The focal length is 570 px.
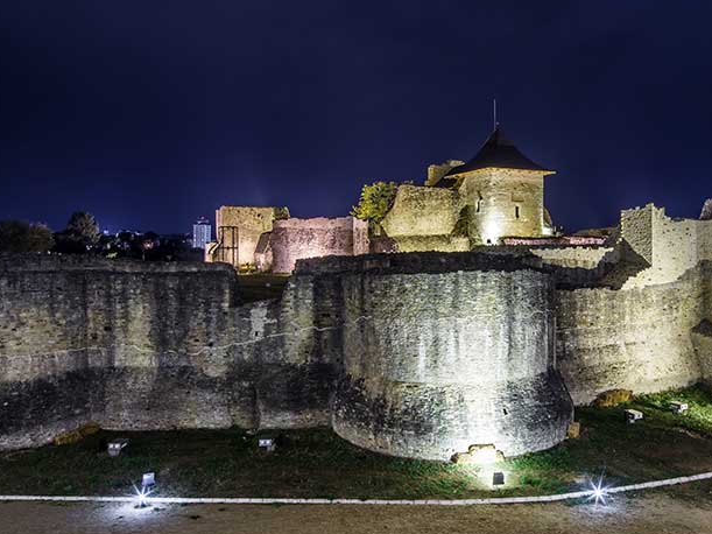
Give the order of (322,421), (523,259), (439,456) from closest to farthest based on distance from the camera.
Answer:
1. (439,456)
2. (322,421)
3. (523,259)

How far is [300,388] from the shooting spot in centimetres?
1619

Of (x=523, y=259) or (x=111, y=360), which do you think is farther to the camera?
(x=523, y=259)

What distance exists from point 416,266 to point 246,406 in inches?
243

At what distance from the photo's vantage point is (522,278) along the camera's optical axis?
1382 cm

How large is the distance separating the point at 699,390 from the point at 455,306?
39.8 feet

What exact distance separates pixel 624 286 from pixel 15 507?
17.4 m

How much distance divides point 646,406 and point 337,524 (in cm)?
1183

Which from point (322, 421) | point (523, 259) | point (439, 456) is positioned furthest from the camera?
point (523, 259)

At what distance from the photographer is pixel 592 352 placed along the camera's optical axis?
17776 millimetres

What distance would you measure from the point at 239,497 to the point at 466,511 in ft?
15.3

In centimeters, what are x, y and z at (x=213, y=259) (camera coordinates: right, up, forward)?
(-741, 42, 3181)

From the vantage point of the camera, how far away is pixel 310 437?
15131mm

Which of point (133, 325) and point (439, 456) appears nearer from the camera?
point (439, 456)

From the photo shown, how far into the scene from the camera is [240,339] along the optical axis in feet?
54.3

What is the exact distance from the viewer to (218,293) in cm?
1655

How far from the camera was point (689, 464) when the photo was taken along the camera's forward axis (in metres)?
12.7

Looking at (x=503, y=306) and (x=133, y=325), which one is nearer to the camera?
(x=503, y=306)

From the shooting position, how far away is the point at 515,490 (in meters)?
11.6

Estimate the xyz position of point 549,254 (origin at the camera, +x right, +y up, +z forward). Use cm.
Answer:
(766, 48, 2150)

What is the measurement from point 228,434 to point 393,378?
4.96 metres

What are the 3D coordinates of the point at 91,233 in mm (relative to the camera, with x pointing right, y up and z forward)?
(-22686, 2930, 53532)

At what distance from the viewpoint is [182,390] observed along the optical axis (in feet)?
54.4
